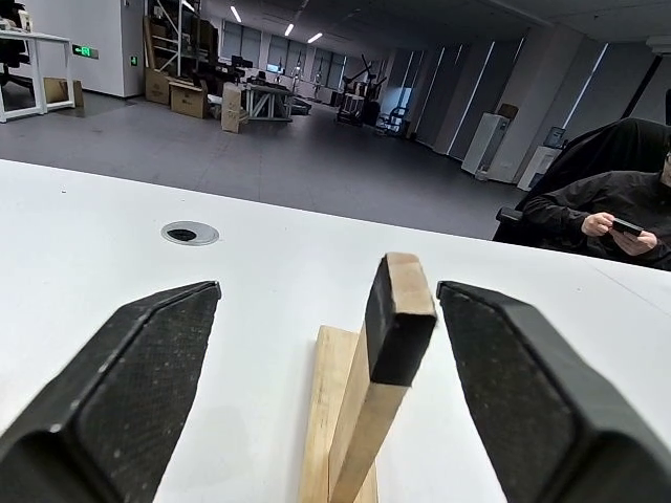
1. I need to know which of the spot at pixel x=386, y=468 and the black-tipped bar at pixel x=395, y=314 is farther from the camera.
The spot at pixel x=386, y=468 is the more distant one.
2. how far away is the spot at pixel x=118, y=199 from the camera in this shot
I'd say 37.8 centimeters.
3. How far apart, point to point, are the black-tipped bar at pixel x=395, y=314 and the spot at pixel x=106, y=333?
5.8 centimeters or so.
